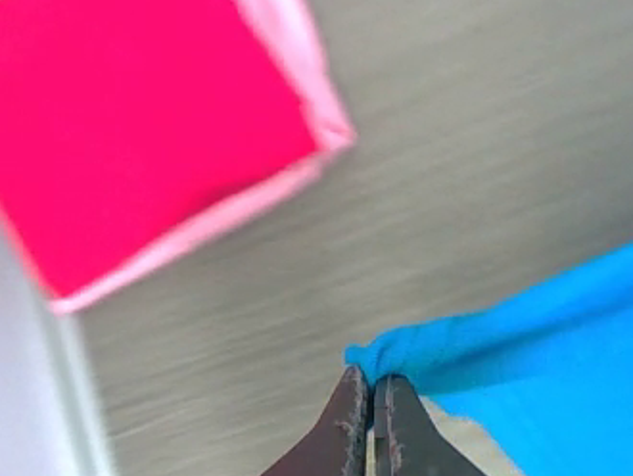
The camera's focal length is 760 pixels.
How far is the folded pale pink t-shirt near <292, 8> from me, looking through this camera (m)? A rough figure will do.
0.54 m.
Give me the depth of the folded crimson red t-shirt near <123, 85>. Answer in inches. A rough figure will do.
20 in.
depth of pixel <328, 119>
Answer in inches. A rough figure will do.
20 in.
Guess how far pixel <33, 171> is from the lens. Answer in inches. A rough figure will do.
20 in.
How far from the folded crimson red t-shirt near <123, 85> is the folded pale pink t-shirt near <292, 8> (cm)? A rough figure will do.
13 cm.
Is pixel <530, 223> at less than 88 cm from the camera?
Yes.
